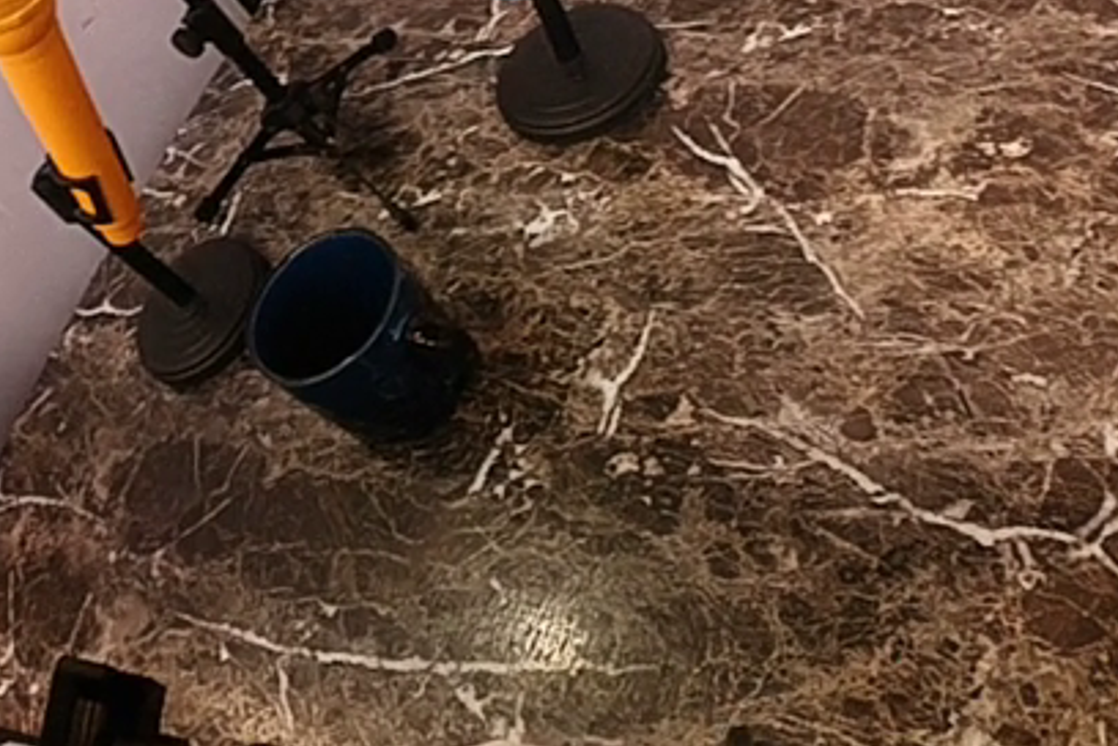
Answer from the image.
Input: Suppose the image were accidentally flipped left-to-right. On which side of centre would the dark blue cup then be, left or right?
Options: right | left
Output: right
Input: On which side should I place a label so it stays clear of the dark blue cup, right or left?
Options: right | left
Output: right
